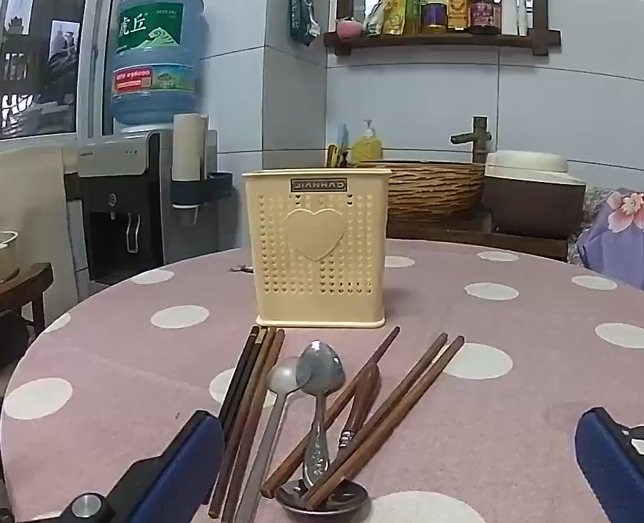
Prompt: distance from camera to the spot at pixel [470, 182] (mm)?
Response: 1033

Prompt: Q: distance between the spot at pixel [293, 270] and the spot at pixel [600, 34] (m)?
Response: 1.319

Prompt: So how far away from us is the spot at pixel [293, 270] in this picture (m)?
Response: 0.441

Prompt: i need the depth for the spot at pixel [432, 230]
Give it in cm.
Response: 98.3

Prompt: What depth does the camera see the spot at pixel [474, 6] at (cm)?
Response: 112.1

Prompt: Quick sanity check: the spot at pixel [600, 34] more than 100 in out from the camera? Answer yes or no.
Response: no

